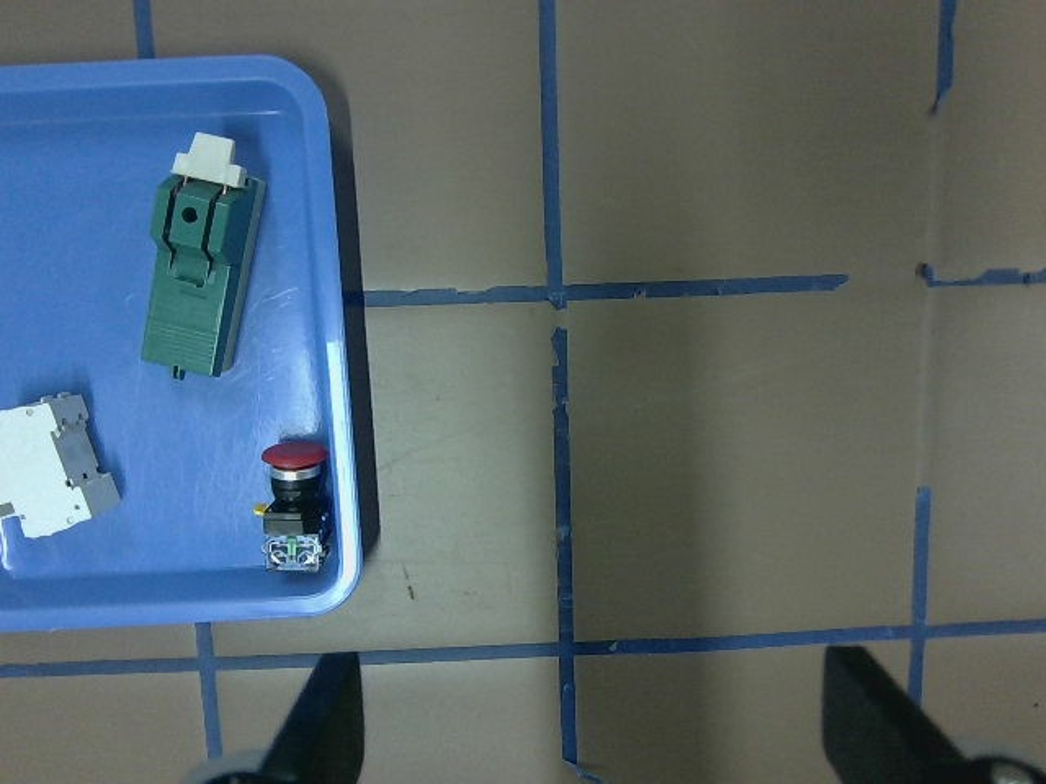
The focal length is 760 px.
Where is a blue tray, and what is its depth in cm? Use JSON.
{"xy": [92, 134], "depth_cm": 45.1}
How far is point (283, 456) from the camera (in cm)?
45.6
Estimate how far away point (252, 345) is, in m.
0.473
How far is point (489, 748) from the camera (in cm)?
51.7
